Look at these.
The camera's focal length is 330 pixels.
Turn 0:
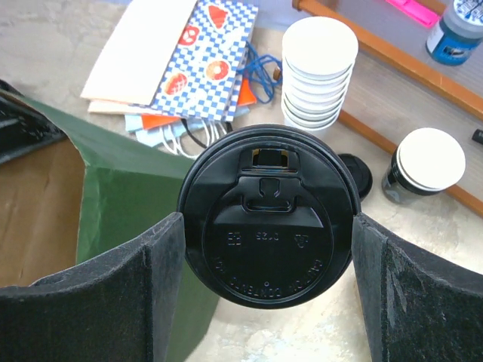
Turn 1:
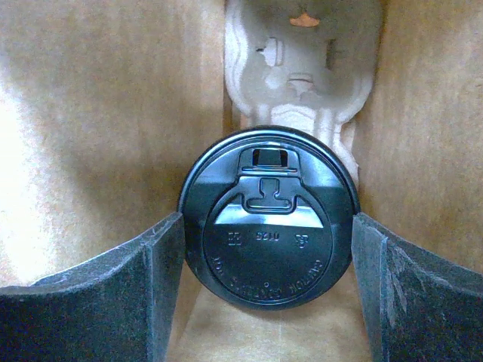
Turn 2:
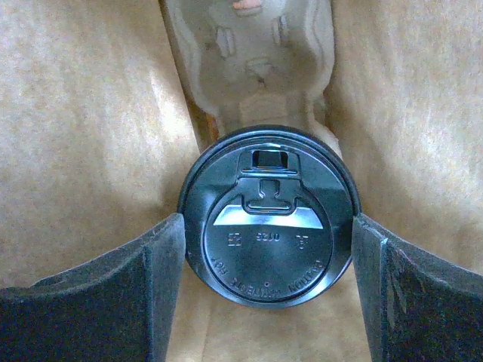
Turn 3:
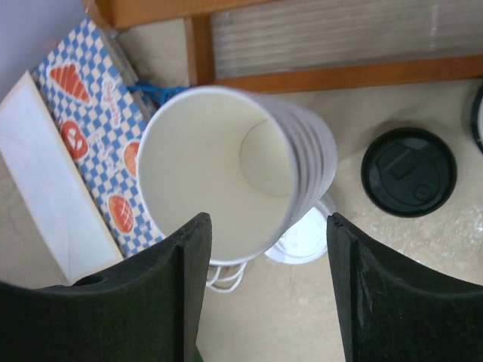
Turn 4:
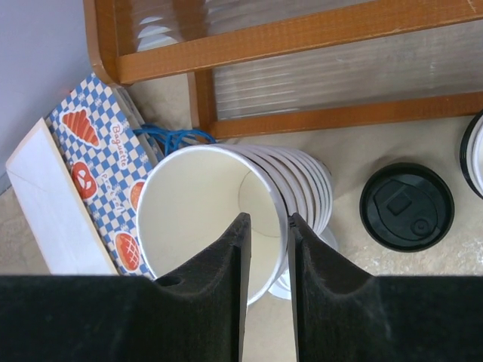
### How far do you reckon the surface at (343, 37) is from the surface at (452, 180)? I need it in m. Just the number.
0.210

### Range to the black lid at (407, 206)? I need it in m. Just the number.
0.300

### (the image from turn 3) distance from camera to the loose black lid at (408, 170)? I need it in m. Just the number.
0.296

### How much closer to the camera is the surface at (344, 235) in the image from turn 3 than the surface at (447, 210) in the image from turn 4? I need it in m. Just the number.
0.179

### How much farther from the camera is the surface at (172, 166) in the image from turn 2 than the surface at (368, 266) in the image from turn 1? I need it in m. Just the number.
0.067

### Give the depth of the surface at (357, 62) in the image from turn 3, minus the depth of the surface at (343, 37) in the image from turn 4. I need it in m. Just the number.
0.134

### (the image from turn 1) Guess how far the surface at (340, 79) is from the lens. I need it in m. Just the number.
0.244

